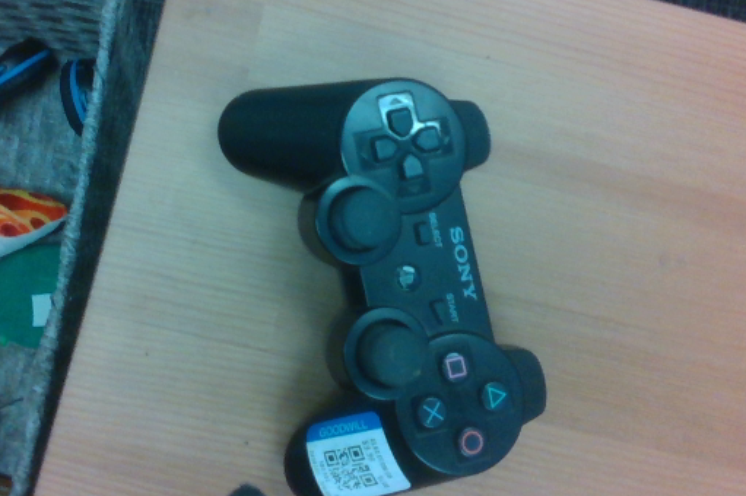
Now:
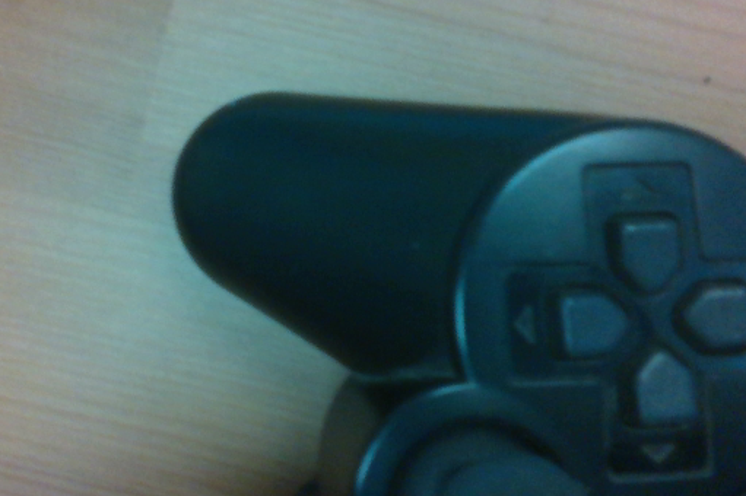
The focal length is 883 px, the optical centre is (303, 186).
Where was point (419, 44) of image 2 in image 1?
[369, 40]
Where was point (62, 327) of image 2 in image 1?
[213, 160]
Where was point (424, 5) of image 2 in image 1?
[371, 23]
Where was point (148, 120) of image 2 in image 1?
[250, 70]
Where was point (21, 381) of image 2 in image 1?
[195, 184]
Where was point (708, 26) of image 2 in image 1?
[488, 36]
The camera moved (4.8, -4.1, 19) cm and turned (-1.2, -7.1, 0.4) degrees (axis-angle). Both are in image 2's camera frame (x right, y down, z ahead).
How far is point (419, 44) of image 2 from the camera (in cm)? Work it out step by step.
In image 1: (369, 40)
Lens distortion: small
Corrected for the turn = (369, 40) rotated by (1.2, 7.1, -0.4) degrees = (480, 17)
Shift in x = 480 - 419 = 61 px
Pixels from centre = 480 - 303 = 177 px
Depth = (focal length · move right - pixels from centre · move ahead) / shift = (883 · 4.8 - 177 · 19) / 61 = (4238.4 - 3363) / 61 = 875.4 / 61 = 14.4 cm
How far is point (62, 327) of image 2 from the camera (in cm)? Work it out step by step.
In image 1: (213, 160)
Lens distortion: small
Corrected for the turn = (213, 160) rotated by (1.2, 7.1, -0.4) degrees = (322, 142)
Shift in x = 322 - 62 = 260 px
Pixels from centre = 322 - 303 = 19 px
Depth = (focal length · move right - pixels from centre · move ahead) / shift = (883 · 4.8 - 19 · 19) / 260 = (4238.4 - 361) / 260 = 3877.4 / 260 = 14.9 cm
